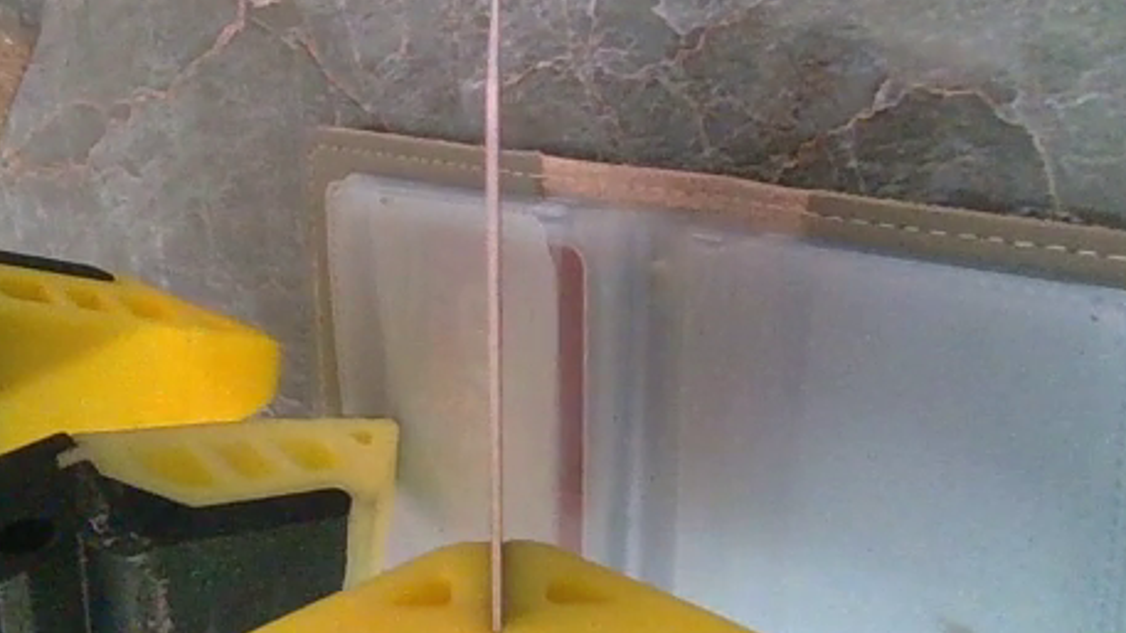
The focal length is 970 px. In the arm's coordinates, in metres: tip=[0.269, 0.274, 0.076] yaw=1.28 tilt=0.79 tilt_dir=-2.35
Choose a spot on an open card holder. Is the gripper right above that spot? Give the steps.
Open card holder: at (1036, 237)
Where the gripper would land: (776, 442)
Offset right in the picture ≈ 0.031 m
Offset up in the picture ≈ 0.031 m
Picture right, in the arm's axes = (cos(yaw), sin(yaw)) = (cos(1.28), sin(1.28)) = (0.287, 0.958)
Picture up, in the arm's axes = (-sin(yaw), cos(yaw)) = (-0.958, 0.287)
Move = offset right × picture right + offset up × picture up = 0.031 × (0.287, 0.958) + 0.031 × (-0.958, 0.287) = (-0.021, 0.039) m
Goal = tip + move = (0.269, 0.274) + (-0.021, 0.039) = (0.248, 0.313) m
Length of the move = √((-0.021)² + 0.039²) = 0.044 m
Lined up (within 0.02 m)? 0.044 ≥ 0.02, so no
